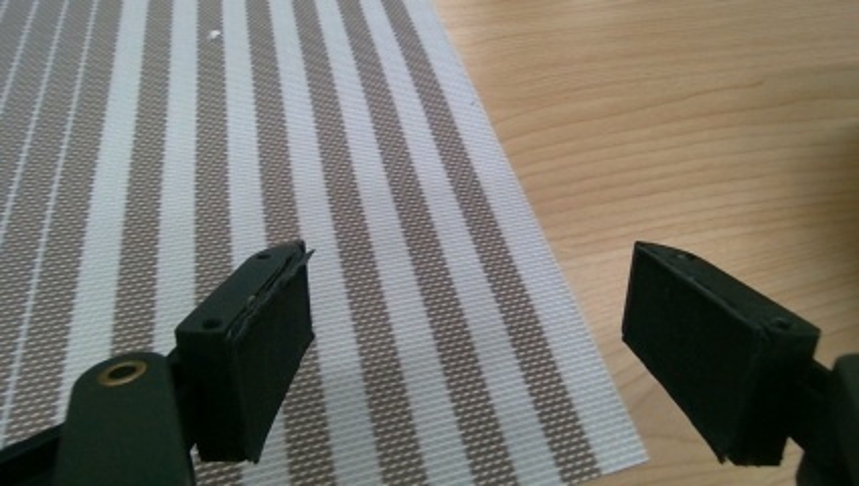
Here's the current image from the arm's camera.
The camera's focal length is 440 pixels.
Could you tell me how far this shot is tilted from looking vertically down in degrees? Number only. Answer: 32
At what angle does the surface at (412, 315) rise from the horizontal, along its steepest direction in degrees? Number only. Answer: 0
